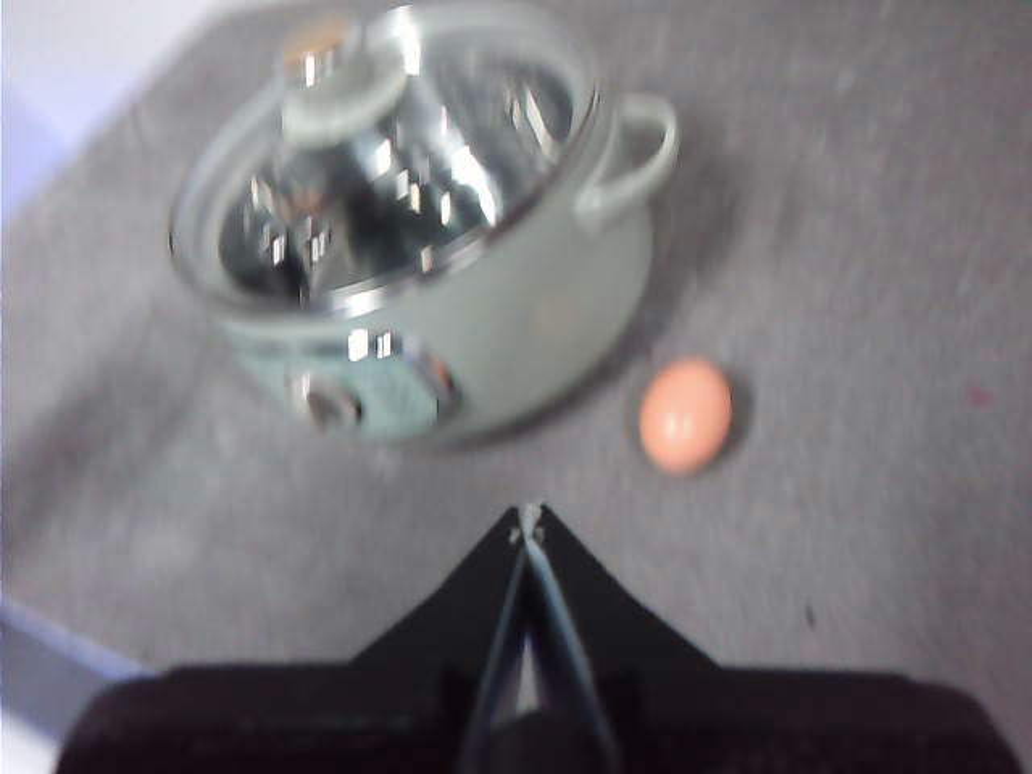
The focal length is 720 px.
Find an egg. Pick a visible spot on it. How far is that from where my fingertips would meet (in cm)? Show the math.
Where the fingertips would meet: at (528, 524), depth ~ 13.4 cm
Egg: at (686, 403), depth ~ 34.2 cm
Ahead = object depth - fingertip depth = 34.2 - 13.4 = 20.8 cm
Right of the fingertips ~ 7.4 cm
Down from the fingertips ~ -1.7 cm
Distance = sqrt(ahead**2 + right**2 + down**2) = sqrt(20.8**2 + 7.4**2 + (-1.7)**2) = 22.1 cm
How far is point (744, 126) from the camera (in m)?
0.494
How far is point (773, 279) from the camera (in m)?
0.413
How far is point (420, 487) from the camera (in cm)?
41.1
